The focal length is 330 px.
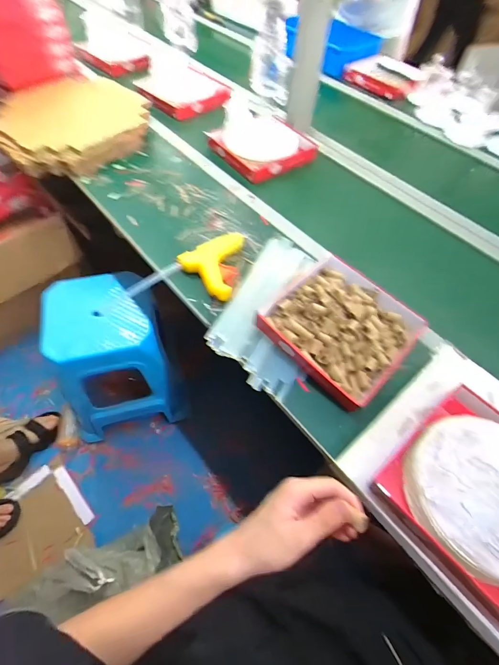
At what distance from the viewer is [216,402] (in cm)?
135.5

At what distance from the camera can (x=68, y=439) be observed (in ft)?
3.863

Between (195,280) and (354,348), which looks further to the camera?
(195,280)

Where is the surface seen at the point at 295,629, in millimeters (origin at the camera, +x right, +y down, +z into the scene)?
(66, 430, 478)

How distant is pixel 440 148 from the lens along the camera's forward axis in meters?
1.030

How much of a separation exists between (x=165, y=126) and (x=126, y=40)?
1.577 feet

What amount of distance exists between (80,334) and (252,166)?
2.152 ft

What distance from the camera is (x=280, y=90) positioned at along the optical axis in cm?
81.5

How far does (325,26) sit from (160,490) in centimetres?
150.1

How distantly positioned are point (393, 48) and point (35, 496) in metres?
2.237

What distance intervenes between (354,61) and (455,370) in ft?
4.473

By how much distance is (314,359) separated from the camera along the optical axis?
0.582 meters

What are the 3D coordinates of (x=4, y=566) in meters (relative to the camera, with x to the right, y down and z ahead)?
(-0.756, 0.723, 1.019)

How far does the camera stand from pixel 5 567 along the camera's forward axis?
101.8cm

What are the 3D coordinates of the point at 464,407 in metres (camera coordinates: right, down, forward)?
(0.342, 0.119, 0.525)

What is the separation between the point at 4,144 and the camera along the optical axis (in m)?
0.920

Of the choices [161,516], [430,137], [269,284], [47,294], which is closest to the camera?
[269,284]

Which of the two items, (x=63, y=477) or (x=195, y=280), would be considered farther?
(x=63, y=477)

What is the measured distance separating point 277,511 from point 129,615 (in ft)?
0.525

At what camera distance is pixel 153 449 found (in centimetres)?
125.2

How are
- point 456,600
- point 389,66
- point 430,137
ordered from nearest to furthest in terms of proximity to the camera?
point 456,600, point 430,137, point 389,66

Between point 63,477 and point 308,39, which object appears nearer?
point 308,39

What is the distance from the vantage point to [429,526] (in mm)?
442
